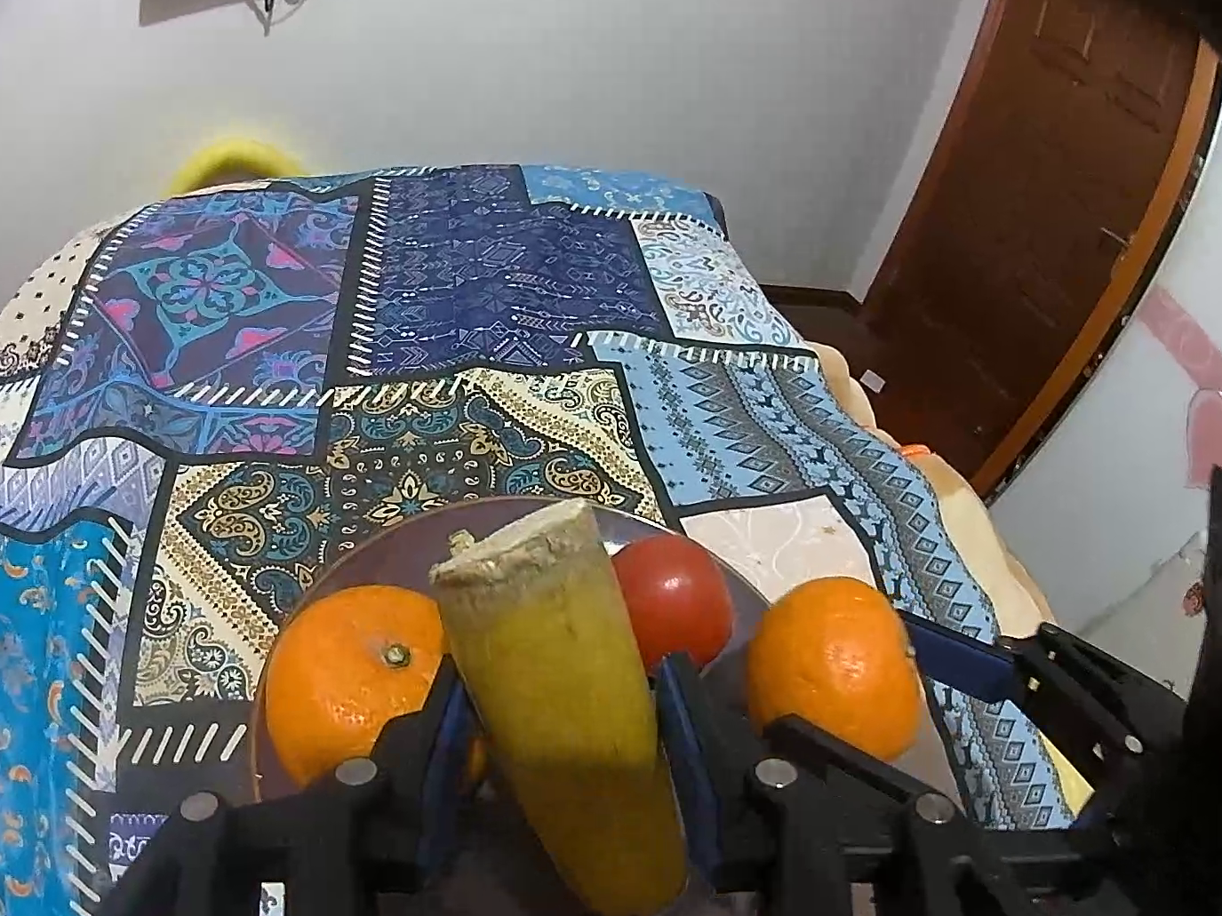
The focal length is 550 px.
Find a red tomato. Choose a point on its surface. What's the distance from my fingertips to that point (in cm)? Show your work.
Where the fingertips would meet: pixel (570, 673), depth ≈ 13.1 cm
Red tomato: pixel (671, 580), depth ≈ 17.4 cm
Ahead = object depth − fingertip depth = 17.4 − 13.1 = 4.3 cm
Right of the fingertips ≈ 3.2 cm
Down from the fingertips ≈ -1.9 cm
Total distance = √(ahead² + right² + down²) = √(4.3² + 3.2² + (-1.9)²) = 5.7 cm
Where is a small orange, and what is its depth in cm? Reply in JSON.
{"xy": [829, 653], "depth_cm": 12.9}
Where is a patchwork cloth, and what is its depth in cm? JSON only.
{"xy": [232, 384], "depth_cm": 24.2}
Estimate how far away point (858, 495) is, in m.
0.276
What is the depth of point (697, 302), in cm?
37.0
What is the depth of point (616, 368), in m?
0.304
